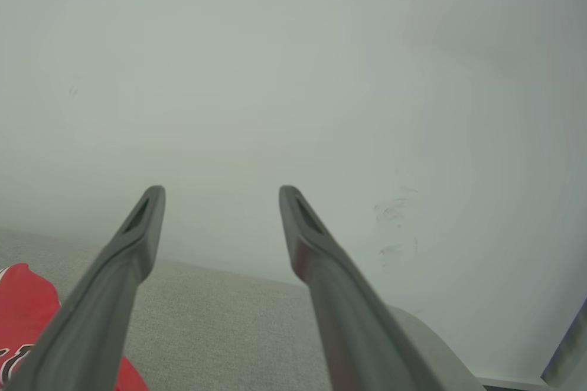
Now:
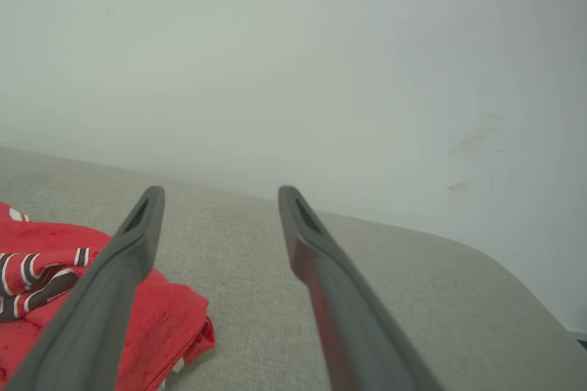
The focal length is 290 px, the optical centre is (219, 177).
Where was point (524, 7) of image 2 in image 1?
[421, 103]
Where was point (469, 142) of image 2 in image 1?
[391, 211]
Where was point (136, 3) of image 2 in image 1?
[96, 86]
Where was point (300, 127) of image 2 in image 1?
[247, 198]
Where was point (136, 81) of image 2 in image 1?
[93, 153]
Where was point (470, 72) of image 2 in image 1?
[384, 154]
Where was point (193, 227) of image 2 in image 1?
[140, 306]
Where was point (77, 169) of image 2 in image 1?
[26, 244]
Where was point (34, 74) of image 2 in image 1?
out of view
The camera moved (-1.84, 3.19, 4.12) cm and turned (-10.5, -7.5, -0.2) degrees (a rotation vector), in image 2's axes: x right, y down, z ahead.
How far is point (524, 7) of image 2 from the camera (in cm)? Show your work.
Same point in image 1: (421, 103)
Lens distortion: too large to triangulate
Estimated depth ≈ 43.7 cm
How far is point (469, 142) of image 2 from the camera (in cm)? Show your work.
Same point in image 1: (391, 211)
Lens distortion: too large to triangulate
Estimated depth ≈ 53.3 cm
